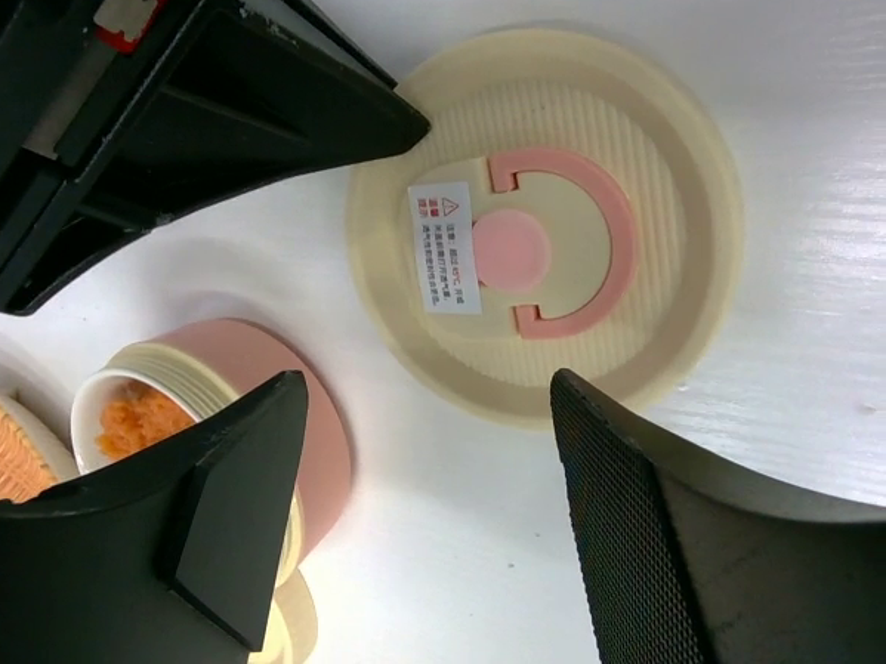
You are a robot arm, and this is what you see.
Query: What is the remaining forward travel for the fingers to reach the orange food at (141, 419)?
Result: 34 millimetres
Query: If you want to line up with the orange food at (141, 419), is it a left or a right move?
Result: left
